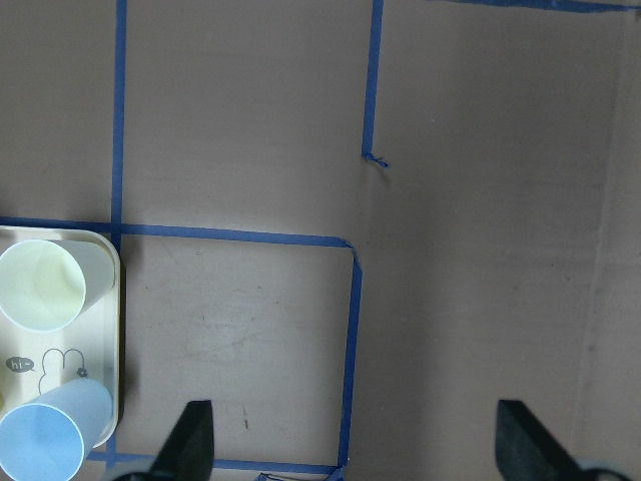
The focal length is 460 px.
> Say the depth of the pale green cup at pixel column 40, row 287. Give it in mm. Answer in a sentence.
Its depth is about 445 mm.
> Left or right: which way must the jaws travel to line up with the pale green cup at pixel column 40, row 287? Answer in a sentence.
That's left.
